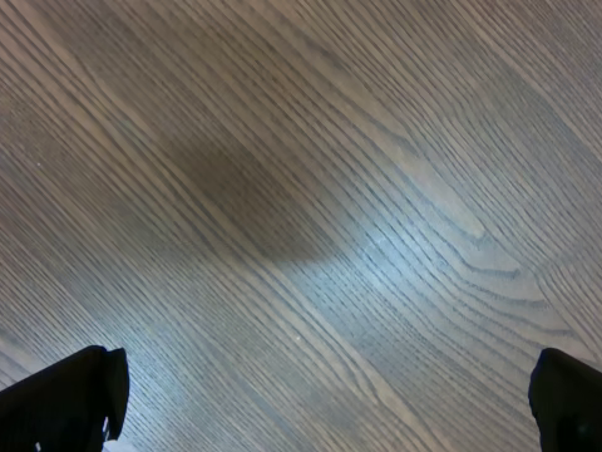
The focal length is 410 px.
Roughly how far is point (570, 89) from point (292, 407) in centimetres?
29.0

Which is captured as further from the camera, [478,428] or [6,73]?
[478,428]

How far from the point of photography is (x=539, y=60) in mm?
266

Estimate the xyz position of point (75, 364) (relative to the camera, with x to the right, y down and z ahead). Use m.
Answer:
(-0.047, 0.029, 0.087)

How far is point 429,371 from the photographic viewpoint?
0.939 ft

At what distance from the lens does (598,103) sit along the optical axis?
0.270 meters

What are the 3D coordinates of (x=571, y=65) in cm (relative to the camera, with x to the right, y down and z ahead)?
(18.3, -10.8, 26.7)

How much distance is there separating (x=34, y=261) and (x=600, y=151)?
15.32 inches

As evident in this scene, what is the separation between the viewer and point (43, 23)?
0.839ft

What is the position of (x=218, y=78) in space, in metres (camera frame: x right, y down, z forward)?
(-0.052, -0.094, 0.262)

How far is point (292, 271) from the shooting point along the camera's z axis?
276 millimetres

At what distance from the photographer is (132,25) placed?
0.257m

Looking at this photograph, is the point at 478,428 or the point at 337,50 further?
the point at 478,428

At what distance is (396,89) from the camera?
266mm

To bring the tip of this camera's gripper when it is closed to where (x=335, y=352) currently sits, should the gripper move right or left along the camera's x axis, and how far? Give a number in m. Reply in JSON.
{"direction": "right", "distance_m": 0.022}

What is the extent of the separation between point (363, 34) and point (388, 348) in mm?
212

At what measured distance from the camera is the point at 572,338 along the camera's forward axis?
0.286m

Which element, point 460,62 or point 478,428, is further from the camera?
point 478,428

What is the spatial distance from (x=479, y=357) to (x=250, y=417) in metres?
0.169

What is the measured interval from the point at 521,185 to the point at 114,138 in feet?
0.893

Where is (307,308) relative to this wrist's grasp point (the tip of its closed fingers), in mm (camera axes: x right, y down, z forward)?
(3, 22, 184)

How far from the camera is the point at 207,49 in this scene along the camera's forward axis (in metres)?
0.260

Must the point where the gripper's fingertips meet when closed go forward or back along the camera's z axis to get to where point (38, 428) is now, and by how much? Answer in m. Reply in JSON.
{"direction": "back", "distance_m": 0.019}

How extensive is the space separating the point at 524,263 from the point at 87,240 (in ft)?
0.977

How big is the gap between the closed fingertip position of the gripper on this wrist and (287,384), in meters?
0.205
